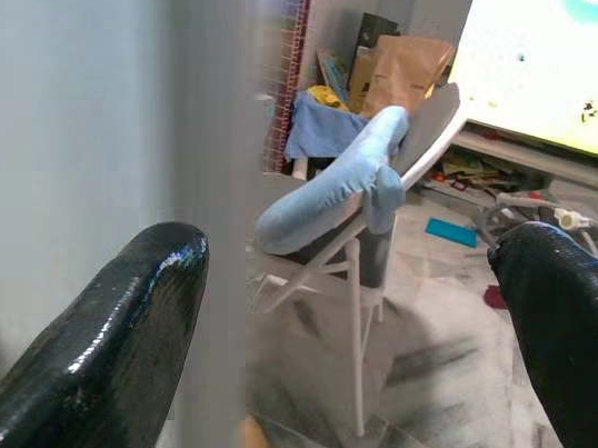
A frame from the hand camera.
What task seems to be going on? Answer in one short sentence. The gripper seems to be handling a cloth draped over a chair, though it isn't holding it yet.
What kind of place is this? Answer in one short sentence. It is a cluttered room indoors with a pale tiled floor.
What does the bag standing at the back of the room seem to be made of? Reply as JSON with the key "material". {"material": "brown paper"}
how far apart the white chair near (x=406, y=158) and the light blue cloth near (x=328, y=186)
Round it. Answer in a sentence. The white chair near (x=406, y=158) and the light blue cloth near (x=328, y=186) sit about 15 centimetres from each other.
